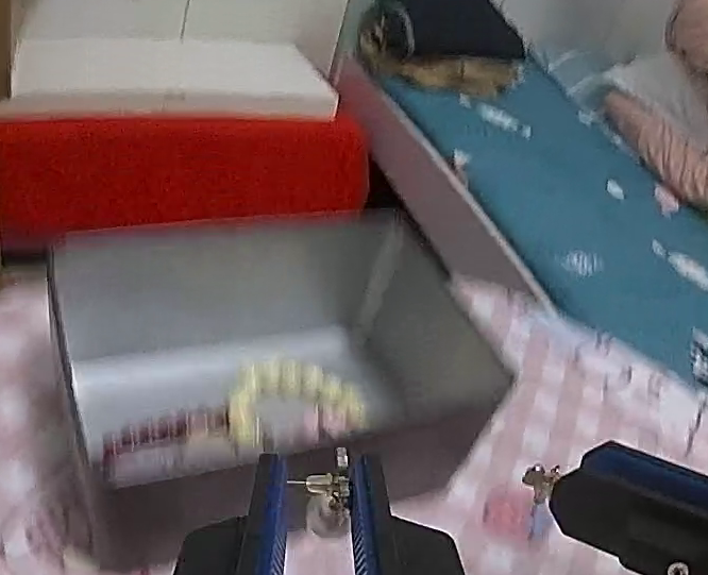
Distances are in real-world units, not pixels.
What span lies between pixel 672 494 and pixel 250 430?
0.521 ft

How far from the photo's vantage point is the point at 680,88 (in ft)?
4.528

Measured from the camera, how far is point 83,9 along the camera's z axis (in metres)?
1.271

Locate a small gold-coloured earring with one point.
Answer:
(323,502)

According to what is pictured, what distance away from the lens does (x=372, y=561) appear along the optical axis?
0.304 ft

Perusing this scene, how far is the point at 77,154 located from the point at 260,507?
1.156m

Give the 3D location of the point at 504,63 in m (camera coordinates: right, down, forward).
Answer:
(0.349, -0.518, 1.433)

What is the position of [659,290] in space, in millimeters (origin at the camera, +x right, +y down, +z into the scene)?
(510, 2, 1016)

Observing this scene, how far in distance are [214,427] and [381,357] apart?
88 mm

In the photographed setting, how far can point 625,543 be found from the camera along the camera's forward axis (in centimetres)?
12.9

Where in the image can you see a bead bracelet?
[298,387]

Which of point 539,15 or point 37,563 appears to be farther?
point 539,15

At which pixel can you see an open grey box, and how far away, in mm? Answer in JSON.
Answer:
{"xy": [427, 330], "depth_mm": 265}

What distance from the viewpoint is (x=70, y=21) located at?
1.281 meters

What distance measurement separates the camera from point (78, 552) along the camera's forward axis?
19.9 centimetres

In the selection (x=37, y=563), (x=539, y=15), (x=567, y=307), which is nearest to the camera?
(x=37, y=563)

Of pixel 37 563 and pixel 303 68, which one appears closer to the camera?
pixel 37 563

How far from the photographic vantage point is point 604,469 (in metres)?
0.153

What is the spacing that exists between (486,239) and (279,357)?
2.728 feet

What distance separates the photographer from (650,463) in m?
0.148
